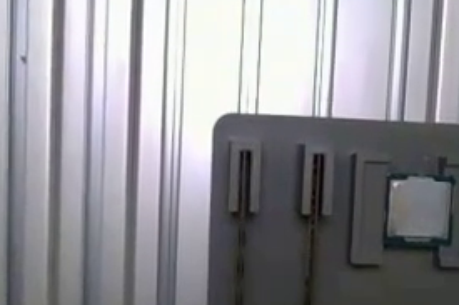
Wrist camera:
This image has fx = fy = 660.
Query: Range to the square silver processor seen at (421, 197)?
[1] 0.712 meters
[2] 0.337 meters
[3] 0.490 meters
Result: 2
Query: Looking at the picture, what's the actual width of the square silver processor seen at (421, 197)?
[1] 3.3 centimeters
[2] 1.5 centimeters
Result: 1
